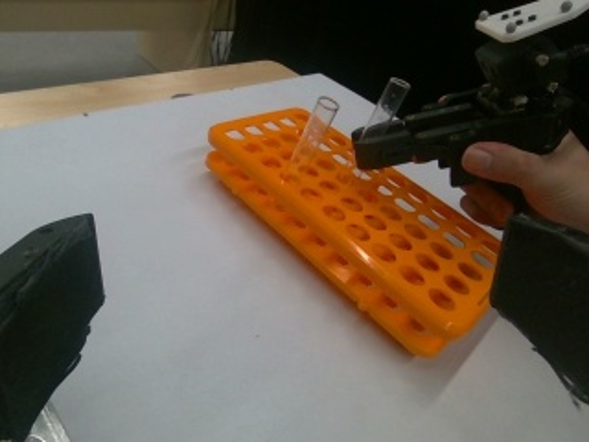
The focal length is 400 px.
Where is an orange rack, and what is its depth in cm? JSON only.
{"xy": [402, 253], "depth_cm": 27.0}
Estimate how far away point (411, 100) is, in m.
1.171
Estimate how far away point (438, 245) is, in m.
0.288
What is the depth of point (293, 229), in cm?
30.6
